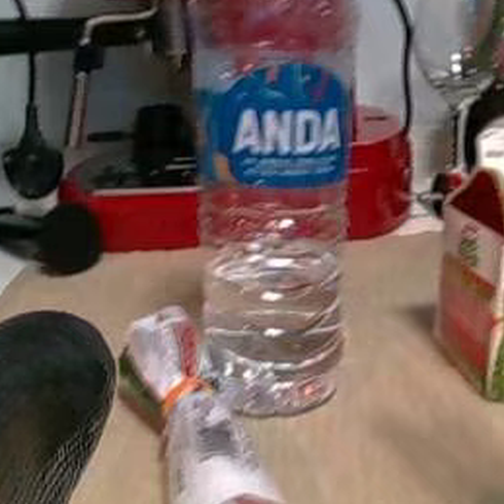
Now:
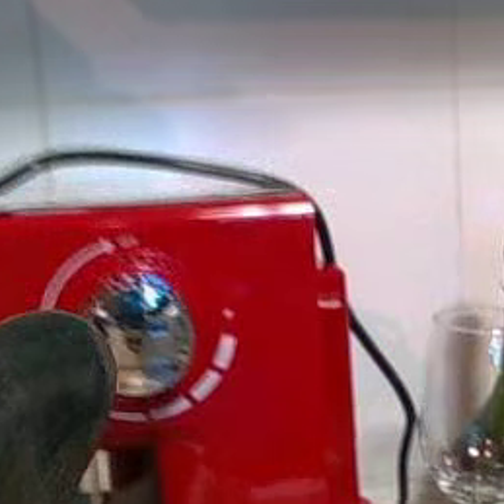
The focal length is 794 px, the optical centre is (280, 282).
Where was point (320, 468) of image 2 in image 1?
hidden
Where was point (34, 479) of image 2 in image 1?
on the gripper
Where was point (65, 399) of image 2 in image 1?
on the gripper
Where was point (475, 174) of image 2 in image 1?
out of view
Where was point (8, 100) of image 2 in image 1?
out of view
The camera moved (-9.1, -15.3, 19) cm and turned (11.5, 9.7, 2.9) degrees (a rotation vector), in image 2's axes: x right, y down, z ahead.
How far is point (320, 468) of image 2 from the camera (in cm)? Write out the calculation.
Same point in image 1: hidden, so can't triangulate
Depth ≈ 34.5 cm
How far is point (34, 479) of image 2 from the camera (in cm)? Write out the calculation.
Same point in image 1: it moves with the camera, so can't triangulate
Depth ≈ 7.7 cm
